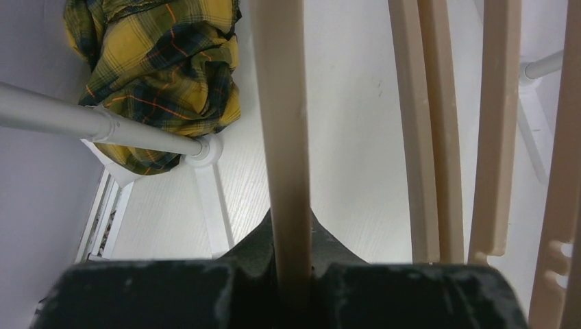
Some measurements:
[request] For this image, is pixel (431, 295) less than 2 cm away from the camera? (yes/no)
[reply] No.
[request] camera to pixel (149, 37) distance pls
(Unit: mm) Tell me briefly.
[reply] The depth of pixel (149, 37) is 342 mm.
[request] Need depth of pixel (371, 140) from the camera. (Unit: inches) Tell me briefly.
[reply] Pixel (371, 140) appears at a camera distance of 18.6 in.
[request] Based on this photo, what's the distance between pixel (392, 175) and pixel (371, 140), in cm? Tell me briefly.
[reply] The straight-line distance between pixel (392, 175) and pixel (371, 140) is 6.6 cm.
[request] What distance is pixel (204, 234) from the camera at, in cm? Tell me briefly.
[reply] The camera is separated from pixel (204, 234) by 46.7 cm.
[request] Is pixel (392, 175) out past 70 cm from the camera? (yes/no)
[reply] No.
